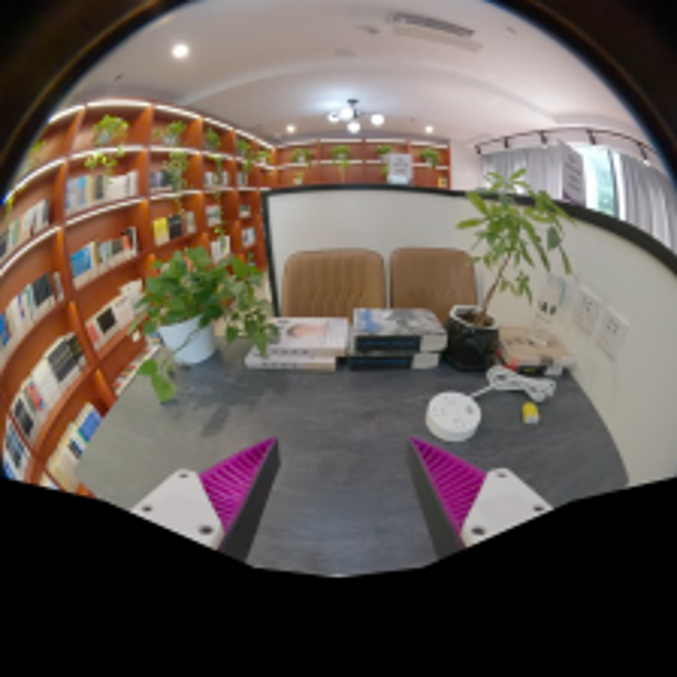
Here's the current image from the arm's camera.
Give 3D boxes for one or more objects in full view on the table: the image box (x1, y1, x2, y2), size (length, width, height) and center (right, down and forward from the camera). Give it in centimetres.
white round power strip: [426, 393, 481, 441], [10.3, 8.4, 3.0], [20.1, 14.4, 42.0] cm

